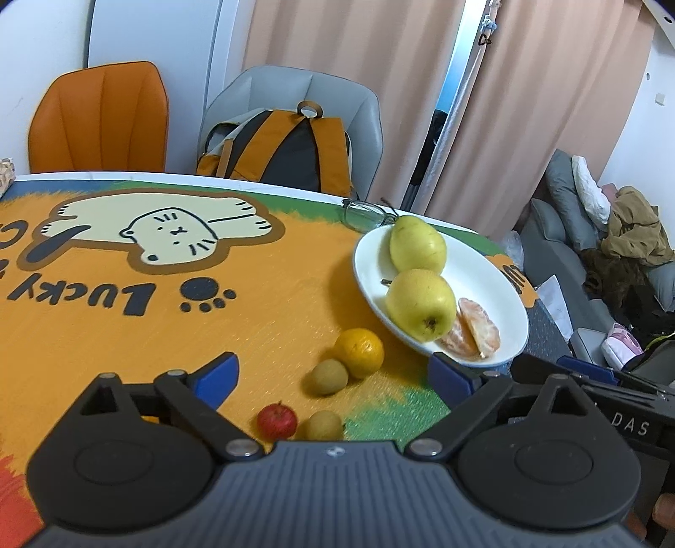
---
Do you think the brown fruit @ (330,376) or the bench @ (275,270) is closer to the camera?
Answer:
brown fruit
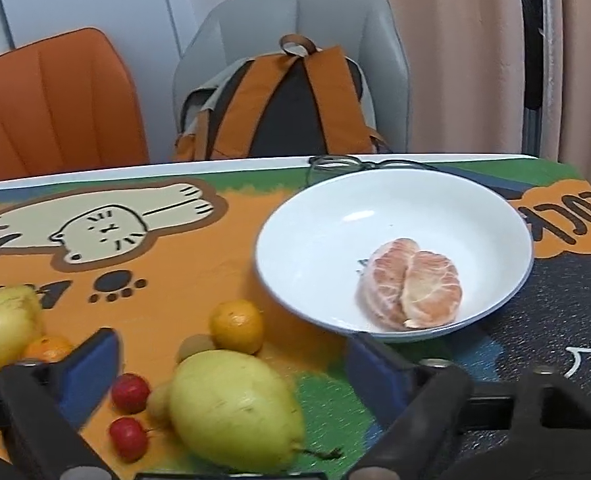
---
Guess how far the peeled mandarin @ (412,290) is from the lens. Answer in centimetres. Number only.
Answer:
30.2
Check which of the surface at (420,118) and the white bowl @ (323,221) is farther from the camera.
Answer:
surface at (420,118)
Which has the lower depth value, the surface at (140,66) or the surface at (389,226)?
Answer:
surface at (389,226)
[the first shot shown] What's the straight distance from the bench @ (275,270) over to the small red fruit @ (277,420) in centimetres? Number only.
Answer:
17.0
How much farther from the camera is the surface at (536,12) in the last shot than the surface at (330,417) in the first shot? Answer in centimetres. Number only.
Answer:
122.1
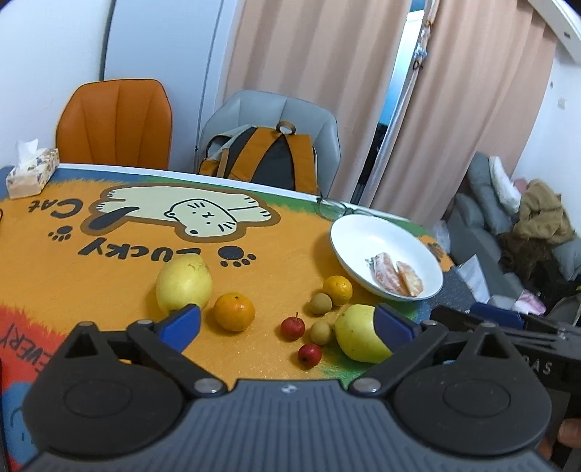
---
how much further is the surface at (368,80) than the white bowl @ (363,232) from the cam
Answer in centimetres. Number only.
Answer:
88.0
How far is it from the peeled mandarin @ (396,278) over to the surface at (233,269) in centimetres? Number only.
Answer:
23.6
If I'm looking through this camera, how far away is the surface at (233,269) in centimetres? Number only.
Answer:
35.4
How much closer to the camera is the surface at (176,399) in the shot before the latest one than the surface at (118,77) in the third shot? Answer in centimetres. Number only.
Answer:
56.4
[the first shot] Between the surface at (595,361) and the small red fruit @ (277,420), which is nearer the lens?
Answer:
small red fruit @ (277,420)
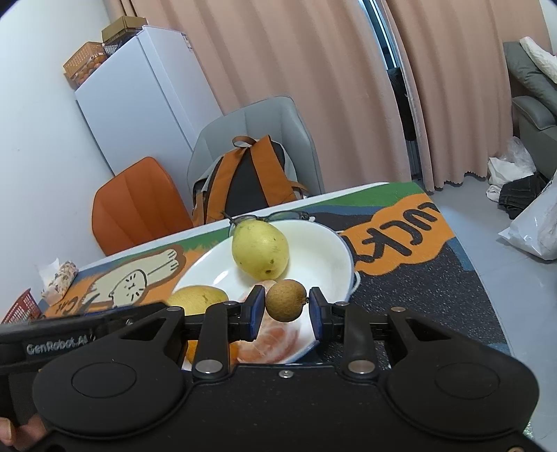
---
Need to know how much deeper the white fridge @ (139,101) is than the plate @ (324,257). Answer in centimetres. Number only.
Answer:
64.3
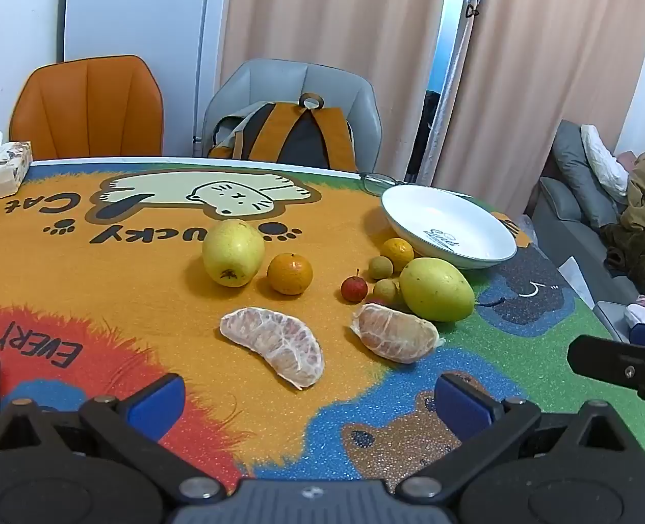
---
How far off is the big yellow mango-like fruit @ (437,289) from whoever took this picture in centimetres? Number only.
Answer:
34.7
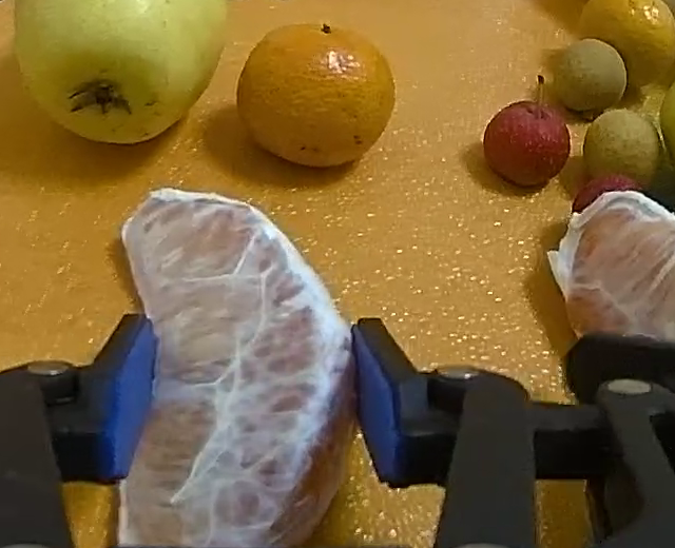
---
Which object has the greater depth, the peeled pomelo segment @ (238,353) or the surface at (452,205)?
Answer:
surface at (452,205)
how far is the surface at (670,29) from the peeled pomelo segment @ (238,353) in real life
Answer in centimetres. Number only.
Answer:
21.4
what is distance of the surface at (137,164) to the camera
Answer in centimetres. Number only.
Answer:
21.4
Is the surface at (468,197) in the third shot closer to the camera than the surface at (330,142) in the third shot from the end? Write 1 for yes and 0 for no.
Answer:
0
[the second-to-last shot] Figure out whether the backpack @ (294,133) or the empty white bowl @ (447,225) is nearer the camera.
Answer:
empty white bowl
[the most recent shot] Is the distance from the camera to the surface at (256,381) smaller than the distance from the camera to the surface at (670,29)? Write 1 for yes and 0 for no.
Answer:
1
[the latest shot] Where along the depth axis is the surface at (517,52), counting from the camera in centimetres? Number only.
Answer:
29.1
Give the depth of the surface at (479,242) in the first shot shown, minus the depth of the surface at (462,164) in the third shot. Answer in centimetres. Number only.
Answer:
-122.1
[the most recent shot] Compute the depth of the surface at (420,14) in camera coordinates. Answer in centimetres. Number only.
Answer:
29.9
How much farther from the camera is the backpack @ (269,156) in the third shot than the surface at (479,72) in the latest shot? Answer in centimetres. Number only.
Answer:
50.2
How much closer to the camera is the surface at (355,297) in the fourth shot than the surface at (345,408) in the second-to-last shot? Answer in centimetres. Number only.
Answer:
3.9
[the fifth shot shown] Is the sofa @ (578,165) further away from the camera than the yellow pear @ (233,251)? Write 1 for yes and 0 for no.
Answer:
1
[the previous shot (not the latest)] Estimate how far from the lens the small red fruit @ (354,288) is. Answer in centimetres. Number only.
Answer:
37.5
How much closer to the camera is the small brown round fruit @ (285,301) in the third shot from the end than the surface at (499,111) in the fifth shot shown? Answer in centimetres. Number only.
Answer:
156.0
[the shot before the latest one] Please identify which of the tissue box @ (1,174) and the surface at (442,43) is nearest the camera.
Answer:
tissue box @ (1,174)
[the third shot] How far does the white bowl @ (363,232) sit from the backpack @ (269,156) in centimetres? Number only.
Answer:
43.2
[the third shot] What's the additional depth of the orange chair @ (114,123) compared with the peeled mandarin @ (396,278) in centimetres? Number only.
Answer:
44.0
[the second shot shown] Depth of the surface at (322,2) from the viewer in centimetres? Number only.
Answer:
86.0
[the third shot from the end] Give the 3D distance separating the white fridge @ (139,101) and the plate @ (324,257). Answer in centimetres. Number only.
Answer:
110.6
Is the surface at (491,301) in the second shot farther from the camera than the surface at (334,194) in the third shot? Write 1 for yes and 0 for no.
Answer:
0
